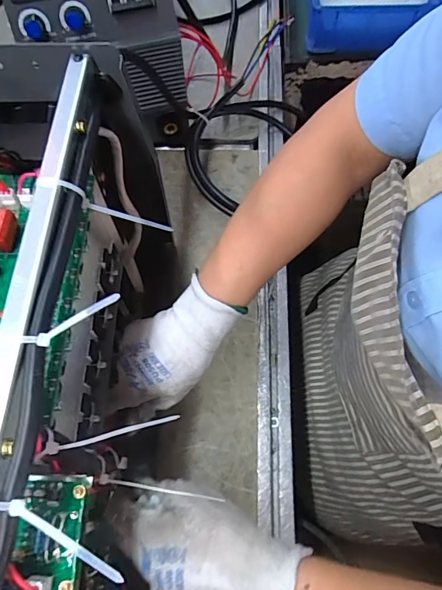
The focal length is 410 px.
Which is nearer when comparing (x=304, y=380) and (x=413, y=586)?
(x=413, y=586)

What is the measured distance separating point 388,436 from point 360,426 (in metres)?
0.051

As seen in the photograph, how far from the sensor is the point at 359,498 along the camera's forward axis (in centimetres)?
51.2

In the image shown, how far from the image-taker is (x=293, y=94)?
789 millimetres

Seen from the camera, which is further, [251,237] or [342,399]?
[342,399]

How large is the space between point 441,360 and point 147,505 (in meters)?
0.241

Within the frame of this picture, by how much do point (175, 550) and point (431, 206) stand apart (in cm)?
29.9

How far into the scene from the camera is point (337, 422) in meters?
0.541

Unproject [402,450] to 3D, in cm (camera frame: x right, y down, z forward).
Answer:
(18.0, 15.4, 41.5)

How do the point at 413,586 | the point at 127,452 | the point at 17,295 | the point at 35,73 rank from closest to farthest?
the point at 17,295, the point at 413,586, the point at 35,73, the point at 127,452

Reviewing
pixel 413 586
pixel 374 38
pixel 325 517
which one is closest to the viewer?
pixel 413 586

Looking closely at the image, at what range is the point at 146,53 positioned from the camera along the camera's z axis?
51.1 cm

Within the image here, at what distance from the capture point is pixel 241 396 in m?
0.502

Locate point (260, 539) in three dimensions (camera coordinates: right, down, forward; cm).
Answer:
(2.9, 17.9, 30.5)

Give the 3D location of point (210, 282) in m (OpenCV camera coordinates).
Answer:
(-0.010, -0.012, 0.372)

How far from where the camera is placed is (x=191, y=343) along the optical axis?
369 millimetres

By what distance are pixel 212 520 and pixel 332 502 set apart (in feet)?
1.092

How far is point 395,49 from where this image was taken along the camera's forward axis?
0.303 m

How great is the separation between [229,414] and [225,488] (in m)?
0.080

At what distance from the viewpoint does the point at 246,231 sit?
360 millimetres

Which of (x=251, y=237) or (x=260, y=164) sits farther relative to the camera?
(x=260, y=164)

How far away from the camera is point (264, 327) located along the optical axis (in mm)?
537

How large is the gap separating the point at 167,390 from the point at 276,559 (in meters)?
0.153
